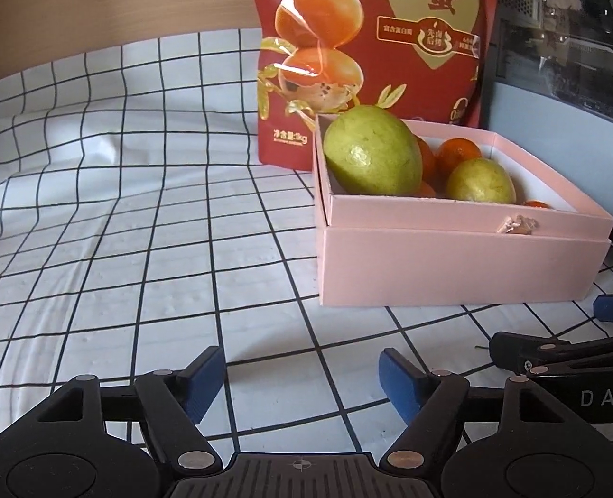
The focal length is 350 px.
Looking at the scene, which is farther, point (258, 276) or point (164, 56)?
point (164, 56)

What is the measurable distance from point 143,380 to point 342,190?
0.155m

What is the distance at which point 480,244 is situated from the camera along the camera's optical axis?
0.178 metres

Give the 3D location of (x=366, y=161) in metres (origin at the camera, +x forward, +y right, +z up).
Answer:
(0.197, 0.034, 0.050)

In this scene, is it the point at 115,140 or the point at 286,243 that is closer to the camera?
the point at 286,243

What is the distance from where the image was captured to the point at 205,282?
0.218m

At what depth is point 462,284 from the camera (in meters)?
0.192

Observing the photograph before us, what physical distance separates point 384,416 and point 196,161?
1.047 feet

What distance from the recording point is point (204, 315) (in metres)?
0.193

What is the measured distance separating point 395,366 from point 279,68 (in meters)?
0.318

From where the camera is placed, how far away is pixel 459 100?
1.090 feet

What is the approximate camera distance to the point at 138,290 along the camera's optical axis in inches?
8.25

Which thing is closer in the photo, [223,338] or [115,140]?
[223,338]

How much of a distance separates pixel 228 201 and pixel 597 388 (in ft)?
0.993

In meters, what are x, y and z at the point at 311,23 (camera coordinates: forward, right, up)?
(0.298, 0.006, 0.221)

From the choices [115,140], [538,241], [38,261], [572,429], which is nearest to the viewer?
[572,429]

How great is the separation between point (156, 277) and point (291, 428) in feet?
0.454

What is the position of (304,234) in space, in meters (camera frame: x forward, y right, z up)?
(0.269, -0.001, 0.011)

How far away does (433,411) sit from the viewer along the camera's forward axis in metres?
0.076

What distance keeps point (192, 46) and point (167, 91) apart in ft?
0.203

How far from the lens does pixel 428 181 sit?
0.279 metres

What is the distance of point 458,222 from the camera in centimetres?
17.2

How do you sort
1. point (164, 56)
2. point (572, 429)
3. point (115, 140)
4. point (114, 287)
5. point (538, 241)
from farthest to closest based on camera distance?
1. point (164, 56)
2. point (115, 140)
3. point (114, 287)
4. point (538, 241)
5. point (572, 429)
